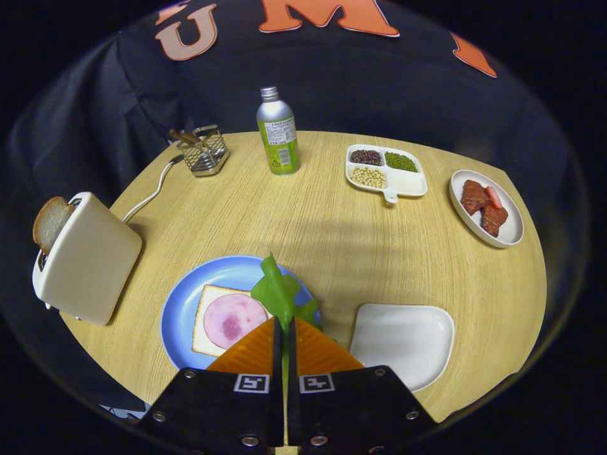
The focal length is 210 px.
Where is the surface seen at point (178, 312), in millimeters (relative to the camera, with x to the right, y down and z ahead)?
(-165, 130, 218)

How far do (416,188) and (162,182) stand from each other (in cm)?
59.5

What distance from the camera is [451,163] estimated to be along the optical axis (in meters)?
0.402

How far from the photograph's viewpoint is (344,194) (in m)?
0.352

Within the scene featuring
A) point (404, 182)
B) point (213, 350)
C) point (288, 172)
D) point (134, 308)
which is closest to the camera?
point (213, 350)

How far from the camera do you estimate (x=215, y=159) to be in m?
0.419

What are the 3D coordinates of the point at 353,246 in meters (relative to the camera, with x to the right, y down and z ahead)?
(0.071, 0.030, 0.289)

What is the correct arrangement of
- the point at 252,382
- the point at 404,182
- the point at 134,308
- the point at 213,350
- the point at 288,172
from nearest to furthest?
1. the point at 252,382
2. the point at 213,350
3. the point at 134,308
4. the point at 404,182
5. the point at 288,172

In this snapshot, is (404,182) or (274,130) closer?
(274,130)

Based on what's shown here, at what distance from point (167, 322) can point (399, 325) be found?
11.52 inches

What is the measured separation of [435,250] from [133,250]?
501 millimetres

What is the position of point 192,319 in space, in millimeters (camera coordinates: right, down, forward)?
(-144, 138, 218)

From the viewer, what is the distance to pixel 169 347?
0.172 meters

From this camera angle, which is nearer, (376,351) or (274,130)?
(376,351)

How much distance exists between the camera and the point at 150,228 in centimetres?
34.8

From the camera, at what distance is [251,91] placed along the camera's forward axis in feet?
1.728

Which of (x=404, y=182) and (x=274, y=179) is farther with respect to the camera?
(x=274, y=179)

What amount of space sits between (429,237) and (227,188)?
387 mm

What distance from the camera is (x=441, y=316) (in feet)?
0.652

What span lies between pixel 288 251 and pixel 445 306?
24.5 cm

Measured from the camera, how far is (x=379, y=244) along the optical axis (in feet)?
0.939

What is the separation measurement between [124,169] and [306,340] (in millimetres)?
1096

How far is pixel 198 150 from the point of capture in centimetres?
37.7
